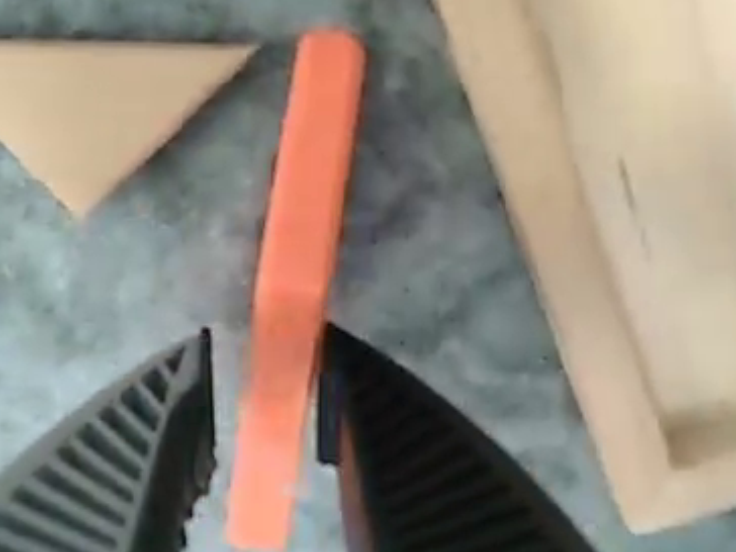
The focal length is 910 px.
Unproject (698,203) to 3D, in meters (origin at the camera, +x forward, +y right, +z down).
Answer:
(0.137, 0.048, -0.011)

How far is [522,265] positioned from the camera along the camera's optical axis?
143mm

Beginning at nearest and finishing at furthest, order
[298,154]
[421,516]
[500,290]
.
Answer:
[421,516], [298,154], [500,290]

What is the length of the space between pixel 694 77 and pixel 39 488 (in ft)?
0.33

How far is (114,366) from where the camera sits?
0.15m

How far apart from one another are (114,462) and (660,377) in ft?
0.29

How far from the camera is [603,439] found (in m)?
0.14

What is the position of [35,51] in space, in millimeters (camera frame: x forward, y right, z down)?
(120, -45, -30)

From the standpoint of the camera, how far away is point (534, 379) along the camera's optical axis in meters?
0.15

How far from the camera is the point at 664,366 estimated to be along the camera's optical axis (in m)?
0.15

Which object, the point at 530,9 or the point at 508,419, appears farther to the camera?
the point at 508,419

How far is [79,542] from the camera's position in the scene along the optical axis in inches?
3.39

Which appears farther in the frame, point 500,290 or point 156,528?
point 500,290

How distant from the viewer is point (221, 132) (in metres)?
0.13

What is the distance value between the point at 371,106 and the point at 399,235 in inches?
0.81

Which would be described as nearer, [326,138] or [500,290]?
[326,138]

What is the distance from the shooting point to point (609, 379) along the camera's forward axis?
14.0 cm

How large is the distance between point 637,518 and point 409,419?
0.06m

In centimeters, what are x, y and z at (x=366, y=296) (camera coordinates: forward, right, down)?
(14.5, 0.0, 0.3)

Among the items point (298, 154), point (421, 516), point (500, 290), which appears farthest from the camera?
point (500, 290)

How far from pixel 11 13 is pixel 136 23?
18mm

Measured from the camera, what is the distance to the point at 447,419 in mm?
108

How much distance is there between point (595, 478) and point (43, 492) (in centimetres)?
9.8
